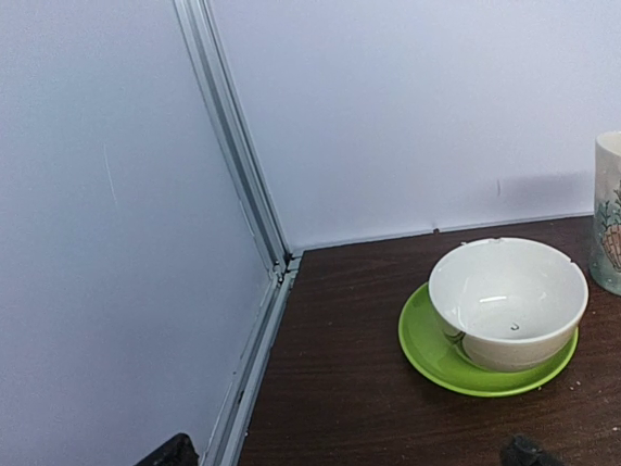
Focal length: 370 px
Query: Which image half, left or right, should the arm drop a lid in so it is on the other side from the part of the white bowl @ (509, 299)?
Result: left
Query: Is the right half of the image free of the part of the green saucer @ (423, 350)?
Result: no
